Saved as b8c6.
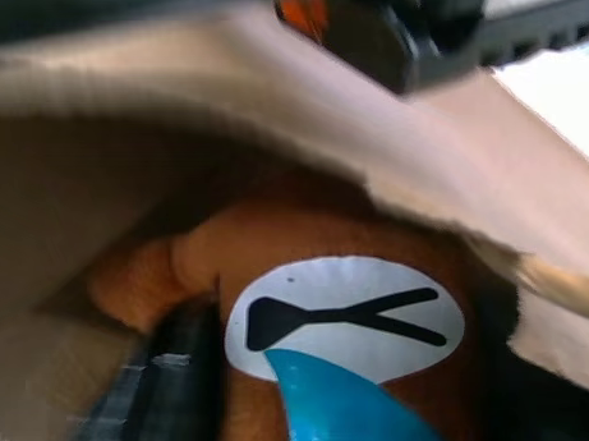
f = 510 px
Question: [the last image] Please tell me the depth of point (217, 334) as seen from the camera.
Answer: 7.7 cm.

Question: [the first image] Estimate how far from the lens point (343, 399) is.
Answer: 7.0 cm.

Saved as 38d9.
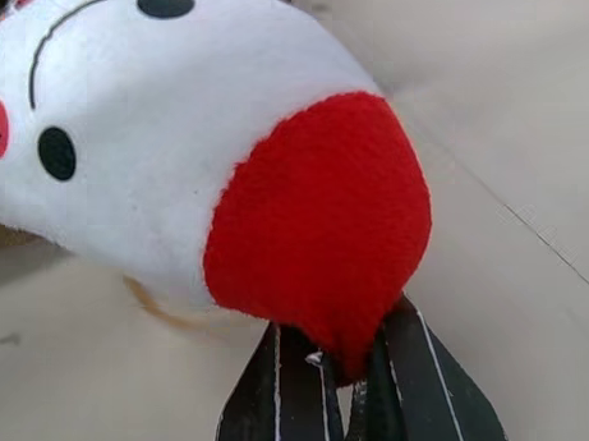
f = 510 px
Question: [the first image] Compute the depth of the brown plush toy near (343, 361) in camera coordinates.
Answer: 7.3 cm.

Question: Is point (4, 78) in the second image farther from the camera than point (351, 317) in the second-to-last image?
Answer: Yes.

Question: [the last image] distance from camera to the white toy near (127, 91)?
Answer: 8.0 cm.

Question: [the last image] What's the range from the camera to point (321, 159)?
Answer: 7.1 cm.

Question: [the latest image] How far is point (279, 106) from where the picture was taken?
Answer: 7.3 cm.

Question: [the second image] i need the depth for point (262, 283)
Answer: 7.2 cm.

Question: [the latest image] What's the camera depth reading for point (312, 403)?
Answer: 6.2 cm.

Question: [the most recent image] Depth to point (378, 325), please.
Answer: 7.3 cm.

